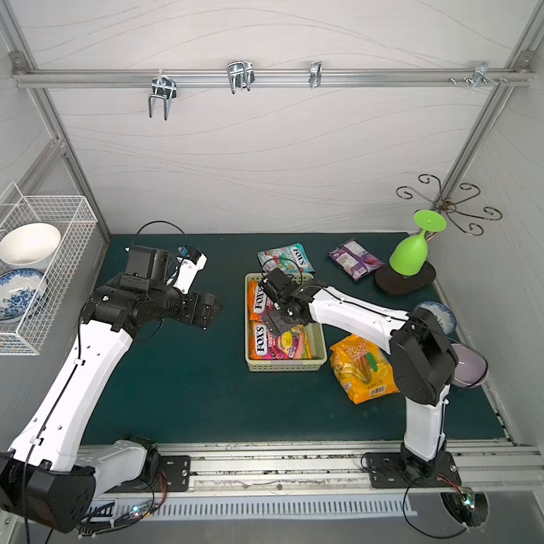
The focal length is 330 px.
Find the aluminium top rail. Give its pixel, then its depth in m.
(242, 78), 0.790 m
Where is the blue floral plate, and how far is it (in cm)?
(9, 295), 66.2 cm
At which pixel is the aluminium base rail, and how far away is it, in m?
(235, 467), 0.766 m
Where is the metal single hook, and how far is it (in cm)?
(314, 79), 80.3 cm
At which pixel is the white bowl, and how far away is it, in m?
(29, 245), 0.780 m
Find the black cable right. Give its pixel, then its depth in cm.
(403, 496), 66.1 cm
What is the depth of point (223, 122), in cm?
94.0
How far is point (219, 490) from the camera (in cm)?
73.8
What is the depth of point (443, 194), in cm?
112.1
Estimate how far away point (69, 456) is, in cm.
40.3
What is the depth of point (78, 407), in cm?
41.2
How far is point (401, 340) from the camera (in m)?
0.50
